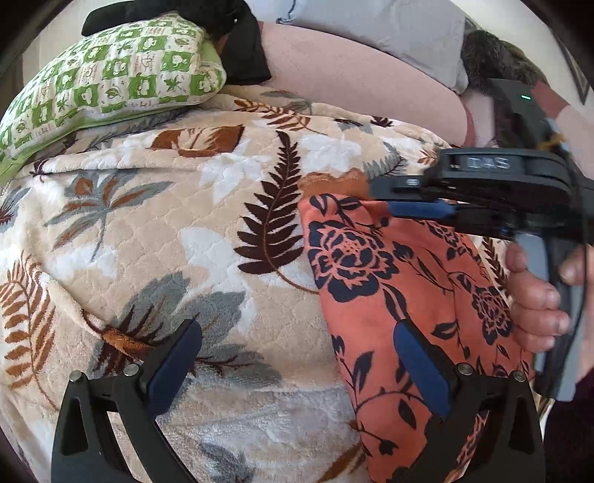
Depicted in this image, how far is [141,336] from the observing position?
129 millimetres

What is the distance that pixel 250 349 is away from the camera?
14.9 centimetres

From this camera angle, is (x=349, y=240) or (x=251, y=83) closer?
(x=349, y=240)

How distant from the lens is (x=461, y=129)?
0.475m

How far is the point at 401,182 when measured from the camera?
13.7 cm

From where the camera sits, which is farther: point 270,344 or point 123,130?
point 123,130

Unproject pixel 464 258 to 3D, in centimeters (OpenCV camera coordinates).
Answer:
(19.1, 0.4, 20.5)

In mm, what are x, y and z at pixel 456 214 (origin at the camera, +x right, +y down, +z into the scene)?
(132, -33, 150)

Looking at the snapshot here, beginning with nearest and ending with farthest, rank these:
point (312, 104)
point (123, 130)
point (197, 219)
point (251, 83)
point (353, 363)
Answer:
1. point (353, 363)
2. point (197, 219)
3. point (123, 130)
4. point (251, 83)
5. point (312, 104)

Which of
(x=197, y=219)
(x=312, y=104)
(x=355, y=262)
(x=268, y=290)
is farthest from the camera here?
(x=312, y=104)

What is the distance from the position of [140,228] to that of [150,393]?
17.0 centimetres

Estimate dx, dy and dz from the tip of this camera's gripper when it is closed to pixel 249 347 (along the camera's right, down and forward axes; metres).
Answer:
(-0.033, 0.032, 0.020)

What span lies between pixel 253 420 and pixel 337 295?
10.3 cm

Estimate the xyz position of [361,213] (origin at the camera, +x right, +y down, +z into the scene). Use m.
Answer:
(0.058, -0.036, 0.192)

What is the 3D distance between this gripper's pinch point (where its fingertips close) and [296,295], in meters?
0.051

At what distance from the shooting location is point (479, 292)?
0.173m

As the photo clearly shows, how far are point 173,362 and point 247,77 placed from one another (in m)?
0.450

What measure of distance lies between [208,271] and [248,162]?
148 mm

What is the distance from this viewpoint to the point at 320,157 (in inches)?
11.83

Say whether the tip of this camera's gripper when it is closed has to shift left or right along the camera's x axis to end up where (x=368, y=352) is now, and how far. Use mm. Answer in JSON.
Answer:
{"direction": "right", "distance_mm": 43}

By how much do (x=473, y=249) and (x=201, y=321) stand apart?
311 millimetres

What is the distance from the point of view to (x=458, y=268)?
0.192 metres

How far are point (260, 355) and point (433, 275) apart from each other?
0.497 ft

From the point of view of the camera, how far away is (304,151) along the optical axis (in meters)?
0.296

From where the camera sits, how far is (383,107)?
423mm

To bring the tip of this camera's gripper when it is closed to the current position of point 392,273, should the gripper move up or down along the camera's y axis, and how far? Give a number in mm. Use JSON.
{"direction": "up", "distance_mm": 22}

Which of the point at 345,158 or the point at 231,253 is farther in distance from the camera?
the point at 345,158
